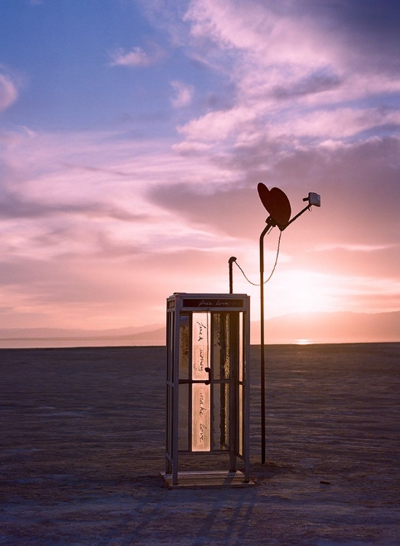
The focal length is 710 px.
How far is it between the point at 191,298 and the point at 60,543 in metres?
4.06

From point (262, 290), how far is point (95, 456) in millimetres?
4086

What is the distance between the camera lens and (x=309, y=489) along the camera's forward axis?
966 centimetres

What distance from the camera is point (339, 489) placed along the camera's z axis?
970 cm

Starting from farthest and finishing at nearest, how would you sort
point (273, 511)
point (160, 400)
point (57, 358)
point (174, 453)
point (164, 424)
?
point (57, 358)
point (160, 400)
point (164, 424)
point (174, 453)
point (273, 511)

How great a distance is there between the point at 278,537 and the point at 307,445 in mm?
6356

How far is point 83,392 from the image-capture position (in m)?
25.3

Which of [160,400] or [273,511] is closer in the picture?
[273,511]

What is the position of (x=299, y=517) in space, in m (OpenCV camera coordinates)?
(1.12, 2.77, 8.09)

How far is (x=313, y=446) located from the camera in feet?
43.9

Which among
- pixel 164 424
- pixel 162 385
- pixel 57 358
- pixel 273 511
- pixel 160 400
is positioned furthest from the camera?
pixel 57 358

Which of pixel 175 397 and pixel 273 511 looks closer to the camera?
pixel 273 511

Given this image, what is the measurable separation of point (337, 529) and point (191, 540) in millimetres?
1626

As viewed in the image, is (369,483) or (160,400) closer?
(369,483)

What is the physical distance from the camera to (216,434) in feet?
35.6

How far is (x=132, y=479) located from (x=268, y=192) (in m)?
5.05

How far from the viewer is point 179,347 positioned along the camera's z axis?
1038cm

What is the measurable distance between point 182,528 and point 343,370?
31593mm

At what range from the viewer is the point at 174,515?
26.9 ft

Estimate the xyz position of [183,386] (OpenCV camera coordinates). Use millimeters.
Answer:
(-241, 1703, 10719)

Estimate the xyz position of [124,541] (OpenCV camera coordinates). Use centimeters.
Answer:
(-75, 269, 714)

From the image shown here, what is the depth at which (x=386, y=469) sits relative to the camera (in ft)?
36.8

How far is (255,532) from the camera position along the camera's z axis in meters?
7.46
